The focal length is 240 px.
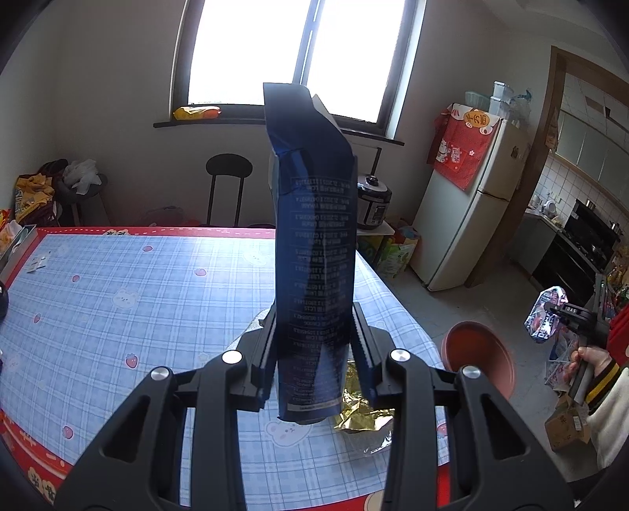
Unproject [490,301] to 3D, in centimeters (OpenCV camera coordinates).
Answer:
(157.7, 44.3, 173.8)

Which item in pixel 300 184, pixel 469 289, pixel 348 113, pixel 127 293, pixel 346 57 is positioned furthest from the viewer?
pixel 469 289

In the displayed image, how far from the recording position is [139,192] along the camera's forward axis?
1.10 metres

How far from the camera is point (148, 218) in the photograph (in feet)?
3.89

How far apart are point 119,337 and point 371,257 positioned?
60.87 inches

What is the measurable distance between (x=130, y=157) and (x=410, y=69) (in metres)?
1.79

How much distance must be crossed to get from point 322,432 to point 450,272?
166.4 cm

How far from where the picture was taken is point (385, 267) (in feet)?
5.61

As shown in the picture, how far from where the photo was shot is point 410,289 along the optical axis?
5.529 ft

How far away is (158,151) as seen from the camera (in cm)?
102.0

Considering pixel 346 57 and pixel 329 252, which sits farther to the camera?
pixel 346 57

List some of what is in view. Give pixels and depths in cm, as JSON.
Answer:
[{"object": "blue carton", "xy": [314, 256], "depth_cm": 9.3}]

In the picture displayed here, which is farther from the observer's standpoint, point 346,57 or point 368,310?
point 346,57

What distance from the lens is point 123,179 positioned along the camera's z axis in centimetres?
100.5

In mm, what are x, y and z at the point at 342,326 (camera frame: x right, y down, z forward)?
(12, 32, 101)

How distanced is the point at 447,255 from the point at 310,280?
168.1cm

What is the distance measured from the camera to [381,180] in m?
1.65

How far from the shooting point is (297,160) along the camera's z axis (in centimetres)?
8.8
